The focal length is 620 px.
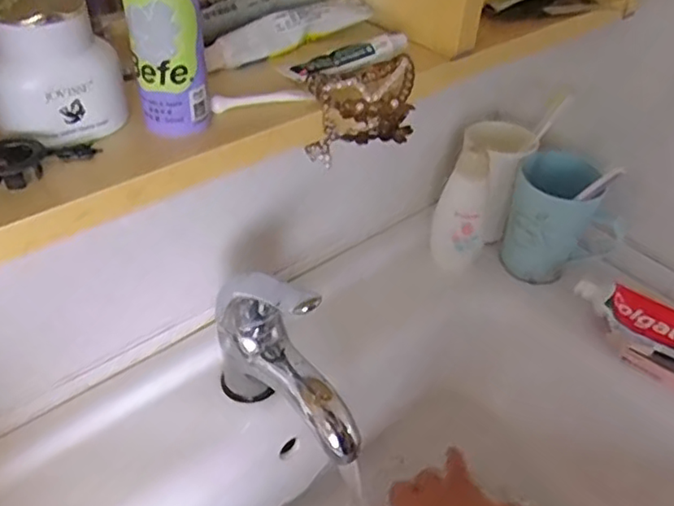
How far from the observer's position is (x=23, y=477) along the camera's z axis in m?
0.473

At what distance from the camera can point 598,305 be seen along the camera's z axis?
59.6cm

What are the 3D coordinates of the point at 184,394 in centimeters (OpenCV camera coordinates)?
(-13.2, 12.3, 53.5)

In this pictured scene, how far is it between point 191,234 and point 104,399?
155 mm

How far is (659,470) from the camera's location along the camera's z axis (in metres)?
0.589

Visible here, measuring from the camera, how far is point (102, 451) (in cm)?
50.7

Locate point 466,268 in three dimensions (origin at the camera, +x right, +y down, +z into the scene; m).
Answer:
(0.139, 0.016, 0.661)

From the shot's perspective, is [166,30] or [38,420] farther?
[38,420]

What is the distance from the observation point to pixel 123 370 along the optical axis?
528mm

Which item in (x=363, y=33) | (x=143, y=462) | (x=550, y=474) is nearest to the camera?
(x=363, y=33)

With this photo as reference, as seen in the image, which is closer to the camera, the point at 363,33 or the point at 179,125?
the point at 179,125

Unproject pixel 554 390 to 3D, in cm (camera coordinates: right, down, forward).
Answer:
(22.1, 13.9, 62.3)

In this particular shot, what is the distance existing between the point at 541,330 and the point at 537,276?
0.234 ft

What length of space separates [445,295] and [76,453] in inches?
14.86

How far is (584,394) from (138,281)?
0.439m

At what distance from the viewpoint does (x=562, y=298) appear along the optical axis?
2.129 ft

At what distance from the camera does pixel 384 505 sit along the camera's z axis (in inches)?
21.82

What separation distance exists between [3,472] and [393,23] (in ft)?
1.449

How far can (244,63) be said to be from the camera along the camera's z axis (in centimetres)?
38.7

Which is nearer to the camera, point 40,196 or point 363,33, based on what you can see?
point 40,196

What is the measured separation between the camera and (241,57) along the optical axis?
15.06 inches

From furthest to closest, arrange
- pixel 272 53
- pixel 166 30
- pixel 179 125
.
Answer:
1. pixel 272 53
2. pixel 179 125
3. pixel 166 30
